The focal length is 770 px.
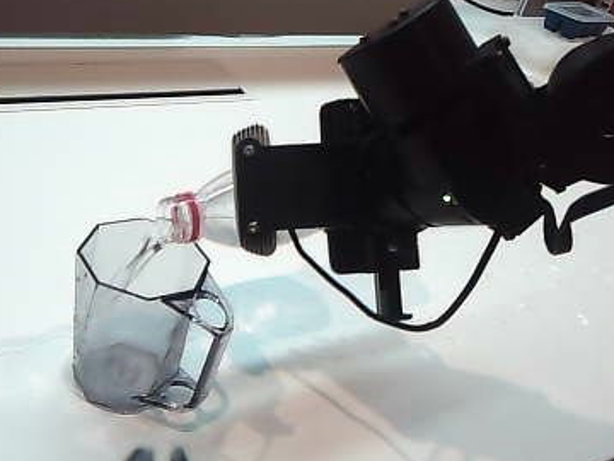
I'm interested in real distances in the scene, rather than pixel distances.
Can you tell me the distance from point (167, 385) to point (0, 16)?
0.555 meters

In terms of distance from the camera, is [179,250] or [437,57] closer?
[437,57]

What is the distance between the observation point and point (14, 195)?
0.663 m

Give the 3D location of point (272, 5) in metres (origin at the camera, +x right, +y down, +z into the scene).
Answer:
(-0.047, -0.307, 1.041)

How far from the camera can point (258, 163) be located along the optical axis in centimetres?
44.9

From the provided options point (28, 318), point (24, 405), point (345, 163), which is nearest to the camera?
point (345, 163)

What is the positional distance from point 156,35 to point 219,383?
0.580 m

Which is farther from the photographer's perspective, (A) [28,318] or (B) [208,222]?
(A) [28,318]

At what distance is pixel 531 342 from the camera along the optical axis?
2.257 ft

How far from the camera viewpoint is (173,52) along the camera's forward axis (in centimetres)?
101.2

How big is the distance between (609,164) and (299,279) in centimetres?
32.0

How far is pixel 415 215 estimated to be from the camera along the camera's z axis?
0.449m

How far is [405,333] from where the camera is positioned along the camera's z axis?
2.136 feet

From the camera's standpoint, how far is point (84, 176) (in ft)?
2.354

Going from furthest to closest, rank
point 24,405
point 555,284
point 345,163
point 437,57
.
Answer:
point 555,284
point 24,405
point 345,163
point 437,57

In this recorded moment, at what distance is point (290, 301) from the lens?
646 millimetres

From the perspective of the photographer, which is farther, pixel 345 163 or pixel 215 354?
pixel 215 354

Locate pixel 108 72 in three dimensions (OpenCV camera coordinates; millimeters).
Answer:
(-241, -191, 913)

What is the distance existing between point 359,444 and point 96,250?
0.220 m

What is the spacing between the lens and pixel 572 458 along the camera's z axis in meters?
0.586

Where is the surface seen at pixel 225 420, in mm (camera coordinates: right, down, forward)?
(-54, 126, 524)

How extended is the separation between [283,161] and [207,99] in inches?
19.47

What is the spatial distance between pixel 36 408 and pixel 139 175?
0.305 metres
